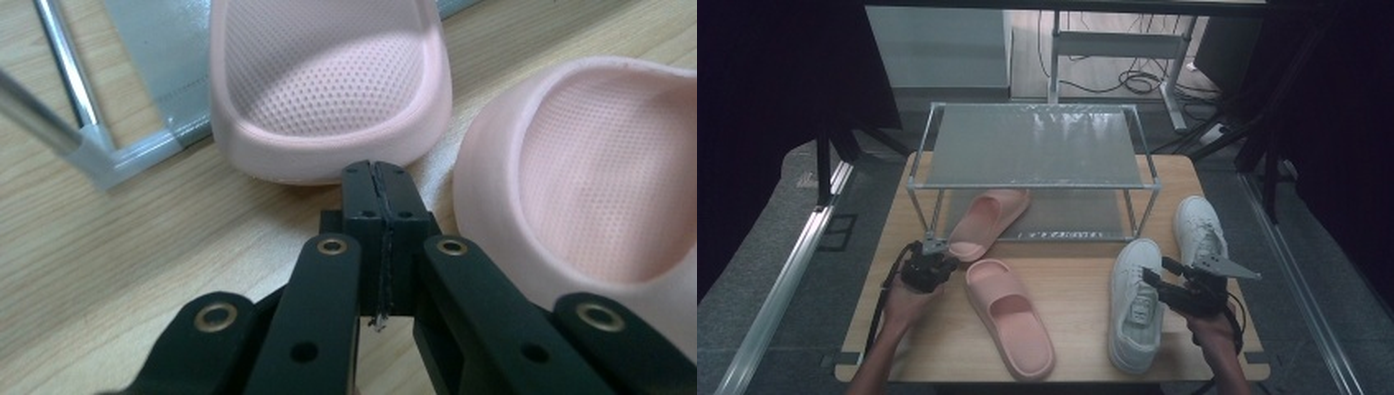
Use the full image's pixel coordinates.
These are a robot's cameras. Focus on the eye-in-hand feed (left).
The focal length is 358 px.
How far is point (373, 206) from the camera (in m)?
0.083
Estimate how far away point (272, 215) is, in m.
0.138
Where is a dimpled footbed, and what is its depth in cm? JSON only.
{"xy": [329, 67], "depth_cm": 11.2}
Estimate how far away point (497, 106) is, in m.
0.115
